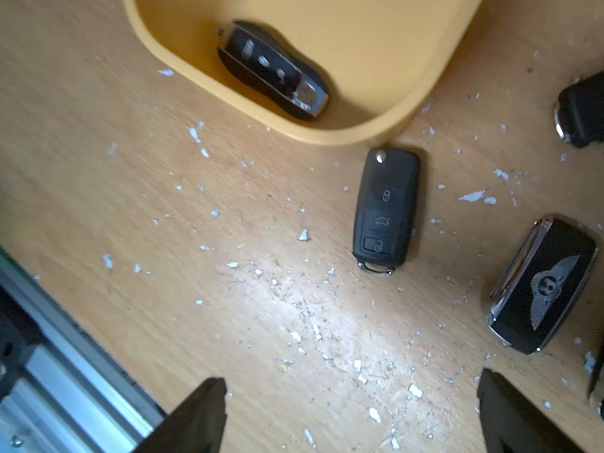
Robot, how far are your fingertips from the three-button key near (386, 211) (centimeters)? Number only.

9.6

